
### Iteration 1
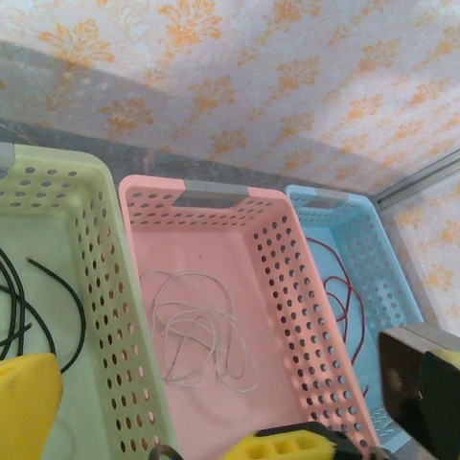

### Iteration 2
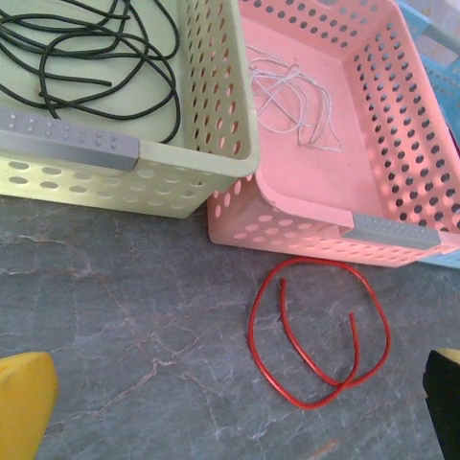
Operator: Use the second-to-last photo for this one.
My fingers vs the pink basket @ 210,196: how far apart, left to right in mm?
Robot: Should be 27 mm left.
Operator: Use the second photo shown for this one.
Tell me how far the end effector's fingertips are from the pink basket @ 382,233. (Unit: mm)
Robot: 163 mm in a straight line.
